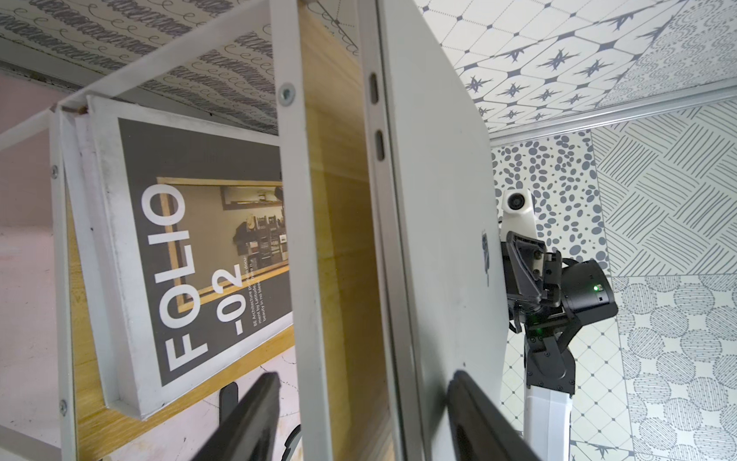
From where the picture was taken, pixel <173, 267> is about 7.2 inches away.
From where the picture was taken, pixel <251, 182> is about 9.6 inches away.
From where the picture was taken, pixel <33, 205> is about 10.5 inches away.
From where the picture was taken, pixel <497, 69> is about 16.3 inches away.
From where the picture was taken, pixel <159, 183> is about 7.1 inches away.
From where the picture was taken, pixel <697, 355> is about 23.4 inches away.
